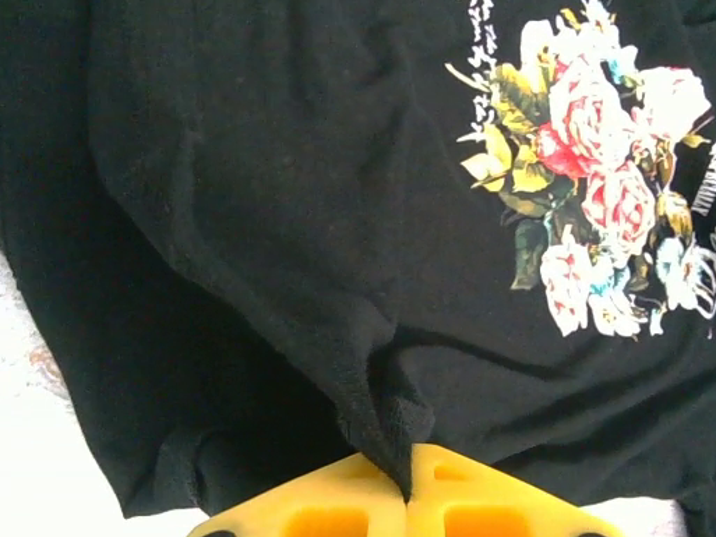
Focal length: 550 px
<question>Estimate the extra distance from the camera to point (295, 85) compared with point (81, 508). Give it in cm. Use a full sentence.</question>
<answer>Subtracting the depth of point (81, 508) from that of point (295, 85) gives 4.1 cm.</answer>
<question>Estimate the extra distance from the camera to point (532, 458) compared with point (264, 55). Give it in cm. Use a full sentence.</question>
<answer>Subtracting the depth of point (264, 55) from that of point (532, 458) gives 6.3 cm.</answer>
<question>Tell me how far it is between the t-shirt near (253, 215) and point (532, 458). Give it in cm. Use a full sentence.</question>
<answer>The 3D distance between the t-shirt near (253, 215) and point (532, 458) comes to 18.9 cm.</answer>
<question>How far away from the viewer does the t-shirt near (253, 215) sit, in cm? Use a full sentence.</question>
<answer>In this image, the depth of the t-shirt near (253, 215) is roughly 20.2 cm.</answer>
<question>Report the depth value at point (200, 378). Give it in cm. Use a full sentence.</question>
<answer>The z-distance from the camera to point (200, 378) is 18.7 cm.</answer>
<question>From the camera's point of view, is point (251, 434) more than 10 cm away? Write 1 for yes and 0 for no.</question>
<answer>1</answer>
